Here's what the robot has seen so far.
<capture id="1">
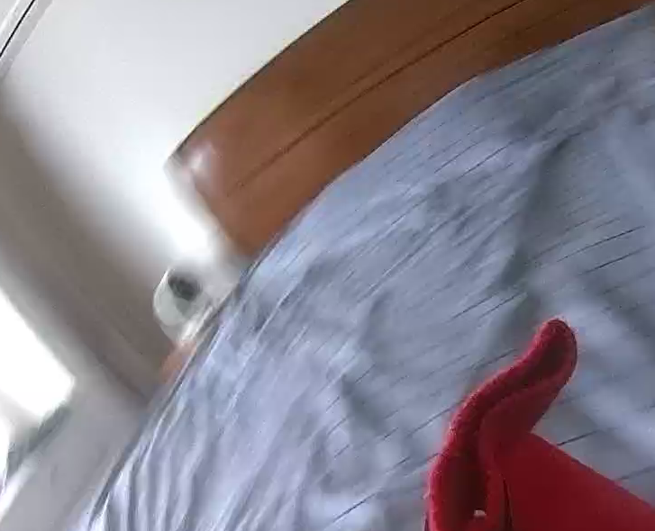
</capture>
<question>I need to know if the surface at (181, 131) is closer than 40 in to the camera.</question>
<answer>no</answer>
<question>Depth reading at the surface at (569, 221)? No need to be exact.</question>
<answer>about 28 in</answer>
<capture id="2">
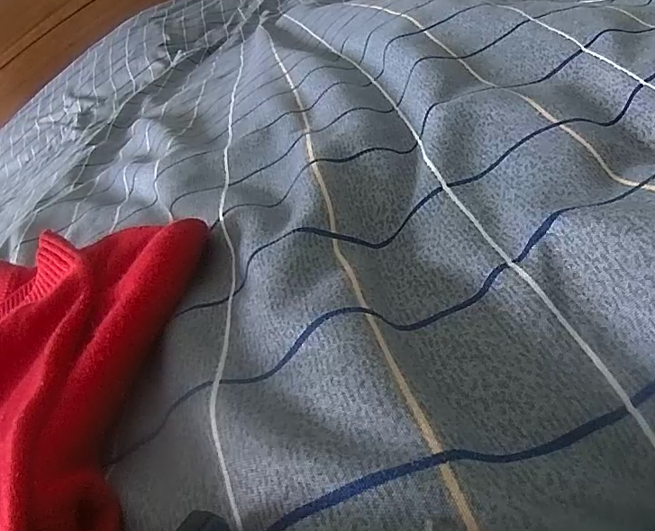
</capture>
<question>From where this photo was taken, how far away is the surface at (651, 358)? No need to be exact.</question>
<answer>about 4 in</answer>
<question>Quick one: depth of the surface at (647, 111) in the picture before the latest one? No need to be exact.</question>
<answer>about 34 in</answer>
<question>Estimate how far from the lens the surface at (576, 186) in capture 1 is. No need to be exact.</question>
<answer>about 32 in</answer>
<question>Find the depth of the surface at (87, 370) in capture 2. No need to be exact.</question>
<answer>about 6 in</answer>
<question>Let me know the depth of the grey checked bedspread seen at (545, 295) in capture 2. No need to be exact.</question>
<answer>about 5 in</answer>
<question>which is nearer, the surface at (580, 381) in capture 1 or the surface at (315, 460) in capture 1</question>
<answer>the surface at (580, 381) in capture 1</answer>
